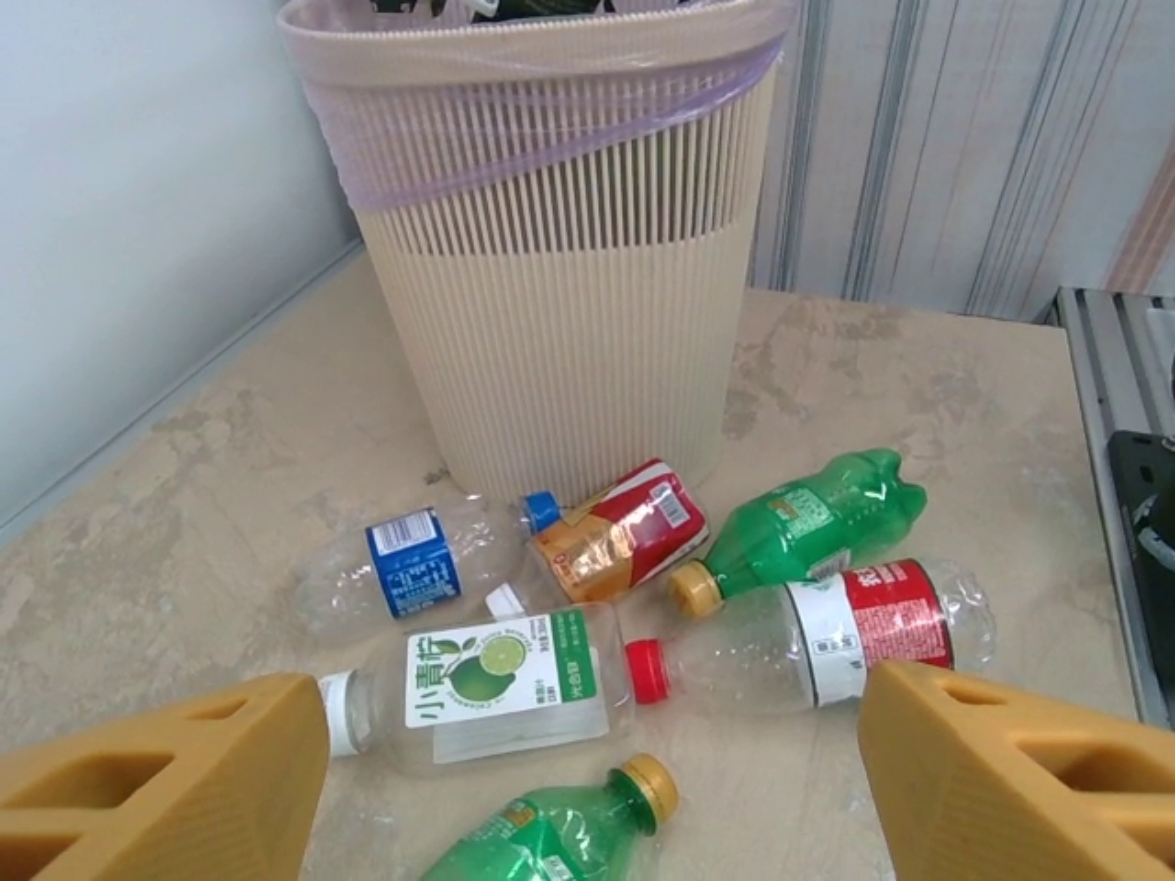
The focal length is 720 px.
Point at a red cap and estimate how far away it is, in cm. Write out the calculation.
Pixel: (647, 659)
Opposite edges: (642, 641), (654, 702)
Size in the image = √((654 − 642)² + (702 − 641)²) = 62 px
Actual size ≈ 3.0 cm
Depth = focal length × actual size ÷ size in the image = 720 × 3.0 ÷ 62 = 34.8 cm
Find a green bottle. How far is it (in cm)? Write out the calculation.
Pixel: (827, 522)
Opposite edges: (673, 597), (903, 482)
Size in the image = √((903 − 673)² + (597 − 482)²) = 257 px
Actual size ≈ 15.3 cm
Depth = focal length × actual size ÷ size in the image = 720 × 15.3 ÷ 257 = 42.9 cm
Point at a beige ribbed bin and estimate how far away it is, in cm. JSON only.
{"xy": [553, 175], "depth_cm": 32.1}
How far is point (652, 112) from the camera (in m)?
0.302
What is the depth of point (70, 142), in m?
0.585
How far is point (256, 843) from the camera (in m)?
0.076
